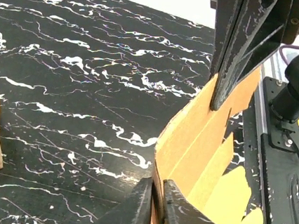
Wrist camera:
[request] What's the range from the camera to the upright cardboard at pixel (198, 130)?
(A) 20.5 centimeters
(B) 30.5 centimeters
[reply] (A)
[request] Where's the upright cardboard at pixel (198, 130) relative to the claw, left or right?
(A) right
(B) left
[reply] (A)
